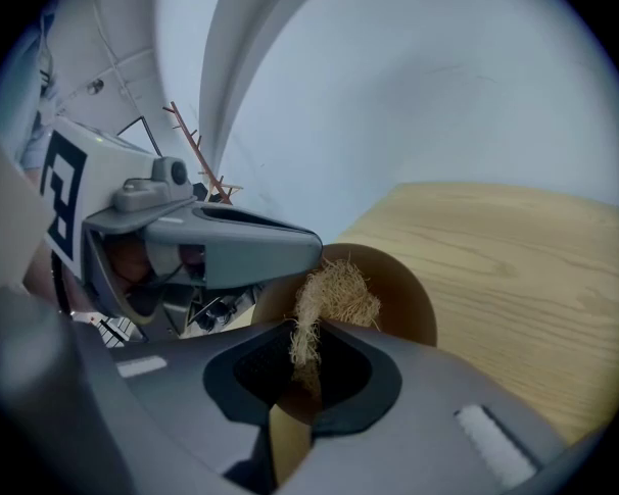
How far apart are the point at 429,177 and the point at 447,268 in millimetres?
260

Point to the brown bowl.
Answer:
(413, 295)

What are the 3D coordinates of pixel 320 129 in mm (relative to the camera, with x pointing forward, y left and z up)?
(406, -34, 368)

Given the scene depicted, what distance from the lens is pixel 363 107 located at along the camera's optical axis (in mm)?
279

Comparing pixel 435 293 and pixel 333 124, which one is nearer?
pixel 435 293

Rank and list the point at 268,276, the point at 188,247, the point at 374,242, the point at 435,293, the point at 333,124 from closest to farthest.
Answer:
the point at 188,247, the point at 268,276, the point at 435,293, the point at 374,242, the point at 333,124

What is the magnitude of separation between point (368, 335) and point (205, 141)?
1592 mm

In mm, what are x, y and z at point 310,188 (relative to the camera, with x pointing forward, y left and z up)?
(648, -3, 260)

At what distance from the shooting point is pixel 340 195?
0.540 m

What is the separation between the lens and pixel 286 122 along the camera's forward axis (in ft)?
1.561

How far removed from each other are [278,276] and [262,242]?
2.3 centimetres

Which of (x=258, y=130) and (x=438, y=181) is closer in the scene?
(x=438, y=181)

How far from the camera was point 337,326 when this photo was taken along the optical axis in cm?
8.9

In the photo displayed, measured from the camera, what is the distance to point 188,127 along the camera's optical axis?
2.836 feet

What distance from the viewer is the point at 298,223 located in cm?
94.9

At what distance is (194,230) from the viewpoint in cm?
5.8

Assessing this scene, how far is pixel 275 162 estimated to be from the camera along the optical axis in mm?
703

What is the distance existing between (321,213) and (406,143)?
1.554 ft
